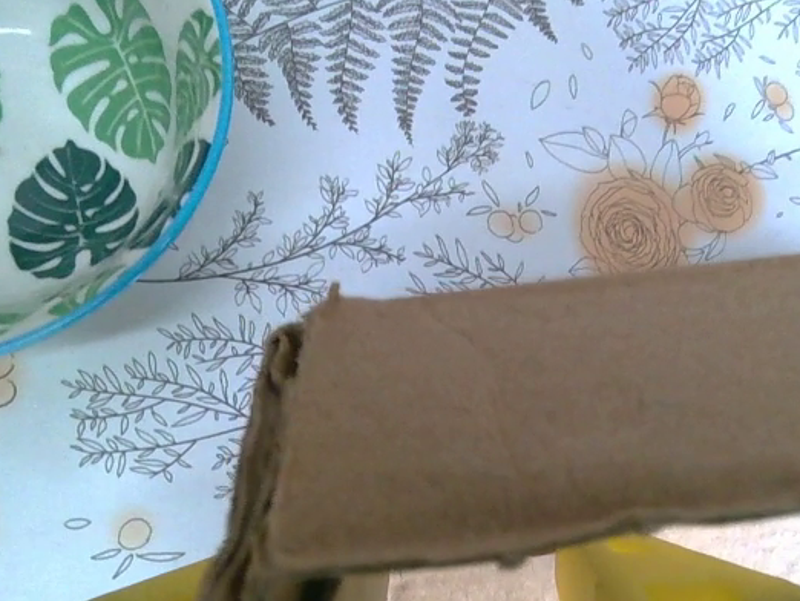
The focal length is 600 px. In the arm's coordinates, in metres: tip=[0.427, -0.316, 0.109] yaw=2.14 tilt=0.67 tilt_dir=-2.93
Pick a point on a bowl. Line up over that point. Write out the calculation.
Bowl: pixel (54, 144)
Spot straight below the gripper: (373, 495)
Error right in the image ≈ -0.088 m
Error up in the image ≈ 0.096 m
Image right, in the arm's axes = (cos(yaw), sin(yaw)) = (cos(2.14), sin(2.14)) = (-0.539, 0.842)
Image up, in the arm's axes = (-sin(yaw), cos(yaw)) = (-0.842, -0.539)
Move = error right × image right + error up × image up = -0.088 × (-0.539, 0.842) + 0.096 × (-0.842, -0.539) = (-0.033, -0.126) m
New position = tip + move = (0.427, -0.316) + (-0.033, -0.126) = (0.394, -0.442) m
Length of the move = √((-0.033)² + (-0.126)²) = 0.130 m
Lined up before moving (within 0.02 m)? 0.130 ≥ 0.02, so no
